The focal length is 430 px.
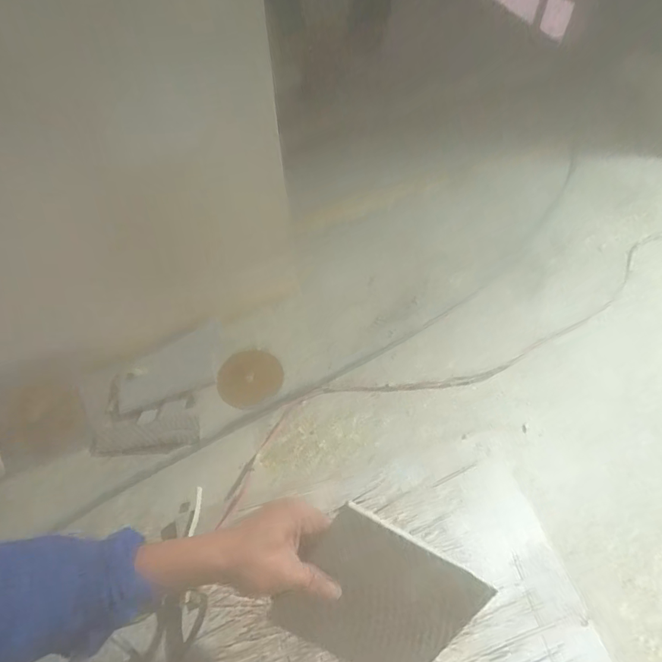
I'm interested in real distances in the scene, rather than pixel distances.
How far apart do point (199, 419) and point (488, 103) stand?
103.6 cm

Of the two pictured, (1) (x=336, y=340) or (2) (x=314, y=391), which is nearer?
(2) (x=314, y=391)

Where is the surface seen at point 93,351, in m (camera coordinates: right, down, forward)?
(-0.344, 0.030, 0.622)

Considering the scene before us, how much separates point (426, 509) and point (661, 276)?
66.1 cm

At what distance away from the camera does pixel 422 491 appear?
0.552m

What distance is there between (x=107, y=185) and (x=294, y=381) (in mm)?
387

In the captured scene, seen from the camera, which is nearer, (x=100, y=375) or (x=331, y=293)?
(x=100, y=375)

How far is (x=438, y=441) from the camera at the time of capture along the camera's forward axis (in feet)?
1.963

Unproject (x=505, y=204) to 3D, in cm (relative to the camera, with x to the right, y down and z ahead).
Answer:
(38.2, -27.8, 94.3)

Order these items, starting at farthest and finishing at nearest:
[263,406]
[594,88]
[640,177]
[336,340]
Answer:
[594,88] > [640,177] > [336,340] > [263,406]

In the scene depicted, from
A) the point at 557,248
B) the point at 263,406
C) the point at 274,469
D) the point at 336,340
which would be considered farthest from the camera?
the point at 557,248

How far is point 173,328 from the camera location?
642 millimetres

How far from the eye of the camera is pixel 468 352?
0.704 m

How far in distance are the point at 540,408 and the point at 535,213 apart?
491 mm

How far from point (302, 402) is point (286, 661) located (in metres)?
0.312

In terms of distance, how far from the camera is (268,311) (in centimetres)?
71.3

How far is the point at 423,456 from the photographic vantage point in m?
0.580

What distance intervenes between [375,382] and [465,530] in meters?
0.238

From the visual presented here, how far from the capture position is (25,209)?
16.35 inches

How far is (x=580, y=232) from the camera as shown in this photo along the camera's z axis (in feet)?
2.929

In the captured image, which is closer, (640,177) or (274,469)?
(274,469)

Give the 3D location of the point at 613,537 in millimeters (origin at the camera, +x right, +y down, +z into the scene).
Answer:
(351, 256, 534)

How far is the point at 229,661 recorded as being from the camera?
450 mm
